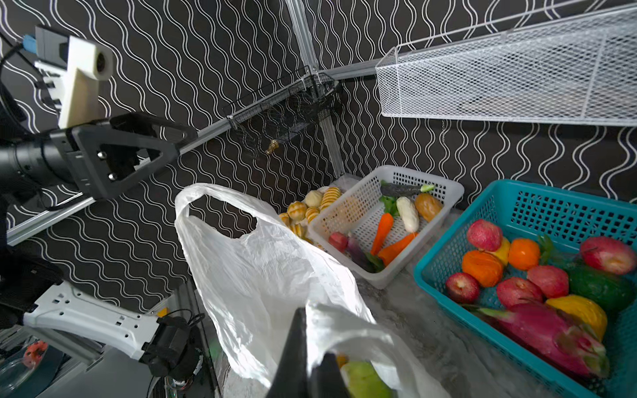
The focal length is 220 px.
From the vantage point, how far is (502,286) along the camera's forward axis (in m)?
0.406

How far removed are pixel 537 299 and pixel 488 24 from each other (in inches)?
18.47

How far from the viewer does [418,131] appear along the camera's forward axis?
64.9 cm

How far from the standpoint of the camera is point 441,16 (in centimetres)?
47.1

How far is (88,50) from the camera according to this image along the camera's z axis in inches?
8.44

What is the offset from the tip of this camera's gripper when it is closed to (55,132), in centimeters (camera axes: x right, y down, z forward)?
(-23.6, -10.4, 11.5)

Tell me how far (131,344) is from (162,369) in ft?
0.265

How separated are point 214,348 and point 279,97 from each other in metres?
0.720

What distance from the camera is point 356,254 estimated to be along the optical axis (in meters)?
0.577

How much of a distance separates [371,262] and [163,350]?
1.545ft

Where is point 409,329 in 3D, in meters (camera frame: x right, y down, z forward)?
(0.206, 0.256, 0.444)

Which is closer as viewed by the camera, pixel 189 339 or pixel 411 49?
pixel 189 339

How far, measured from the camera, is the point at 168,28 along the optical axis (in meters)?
0.569

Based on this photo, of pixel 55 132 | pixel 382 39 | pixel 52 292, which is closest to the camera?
pixel 55 132

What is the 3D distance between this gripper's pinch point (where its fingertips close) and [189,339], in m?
0.541

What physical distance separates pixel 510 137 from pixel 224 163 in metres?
0.763

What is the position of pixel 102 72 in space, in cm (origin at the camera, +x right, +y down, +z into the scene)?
(-21.9, -12.2, 23.8)

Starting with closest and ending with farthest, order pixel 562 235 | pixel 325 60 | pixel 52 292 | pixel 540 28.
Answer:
pixel 540 28 < pixel 52 292 < pixel 562 235 < pixel 325 60

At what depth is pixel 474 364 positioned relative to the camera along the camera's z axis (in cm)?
37.5

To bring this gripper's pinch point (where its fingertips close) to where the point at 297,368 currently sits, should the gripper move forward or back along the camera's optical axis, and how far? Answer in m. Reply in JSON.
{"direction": "back", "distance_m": 0.032}

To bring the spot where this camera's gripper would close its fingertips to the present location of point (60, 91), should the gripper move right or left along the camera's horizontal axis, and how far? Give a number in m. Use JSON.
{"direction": "left", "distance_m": 0.239}

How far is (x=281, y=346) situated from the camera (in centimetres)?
12.7

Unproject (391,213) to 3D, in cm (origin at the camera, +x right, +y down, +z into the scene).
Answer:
(25.5, 5.7, 66.6)

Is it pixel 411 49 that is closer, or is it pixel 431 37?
pixel 431 37

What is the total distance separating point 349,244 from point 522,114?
1.403 ft

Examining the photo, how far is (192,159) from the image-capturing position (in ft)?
2.239

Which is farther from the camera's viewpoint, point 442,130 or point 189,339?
point 442,130
